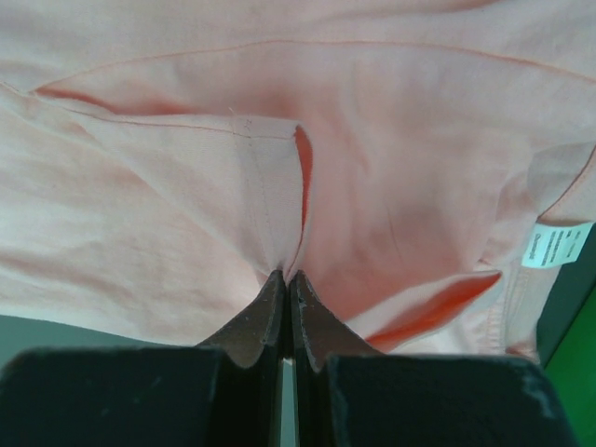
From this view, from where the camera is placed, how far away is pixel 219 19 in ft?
0.45

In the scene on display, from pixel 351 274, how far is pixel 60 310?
6.30 inches

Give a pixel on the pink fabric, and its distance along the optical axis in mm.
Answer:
(392, 169), 169 mm

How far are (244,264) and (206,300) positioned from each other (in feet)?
0.10

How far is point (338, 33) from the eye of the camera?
141mm

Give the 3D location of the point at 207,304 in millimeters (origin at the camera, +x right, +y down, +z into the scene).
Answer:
(-50, 43, 202)

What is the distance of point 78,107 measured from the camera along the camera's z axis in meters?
0.15

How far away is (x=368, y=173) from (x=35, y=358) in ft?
0.50

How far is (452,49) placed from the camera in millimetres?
145

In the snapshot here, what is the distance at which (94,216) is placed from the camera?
176 millimetres

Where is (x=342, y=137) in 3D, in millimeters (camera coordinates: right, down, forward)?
(20, -39, 161)

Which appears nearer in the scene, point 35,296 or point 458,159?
point 458,159

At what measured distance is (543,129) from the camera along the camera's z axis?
0.16 metres

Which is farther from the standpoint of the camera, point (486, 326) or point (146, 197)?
point (486, 326)

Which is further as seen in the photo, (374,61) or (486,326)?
(486,326)

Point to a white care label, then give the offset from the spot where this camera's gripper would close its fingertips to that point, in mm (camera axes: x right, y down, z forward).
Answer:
[556,243], offset (138, -11, 39)

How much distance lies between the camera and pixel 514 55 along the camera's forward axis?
0.481ft

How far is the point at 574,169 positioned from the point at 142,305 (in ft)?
0.76

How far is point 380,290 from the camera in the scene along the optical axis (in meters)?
0.18
